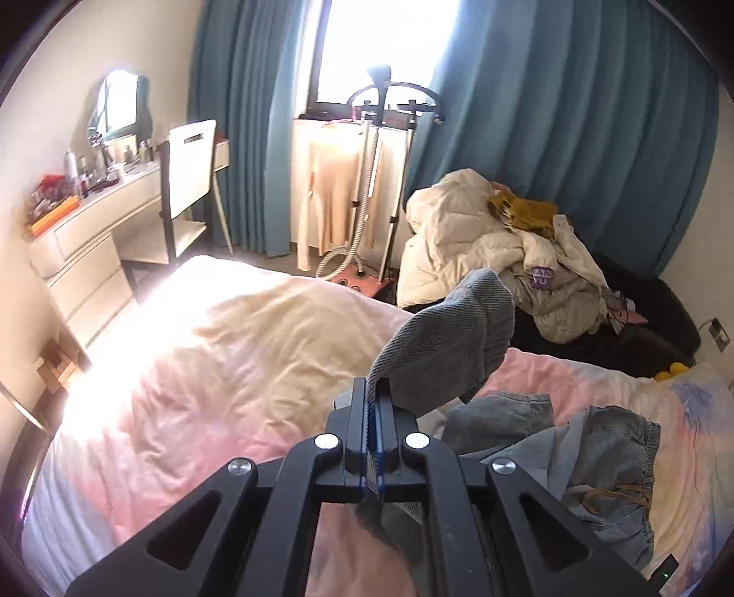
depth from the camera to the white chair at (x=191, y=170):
31.9 inches
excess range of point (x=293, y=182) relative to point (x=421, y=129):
14.2 inches
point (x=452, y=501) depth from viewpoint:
2.1 inches
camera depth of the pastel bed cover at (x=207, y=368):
14.4 inches
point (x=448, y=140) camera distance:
41.1 inches
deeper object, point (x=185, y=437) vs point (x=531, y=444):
point (x=531, y=444)
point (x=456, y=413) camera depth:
14.9 inches
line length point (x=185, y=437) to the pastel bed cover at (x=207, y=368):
4.4 inches
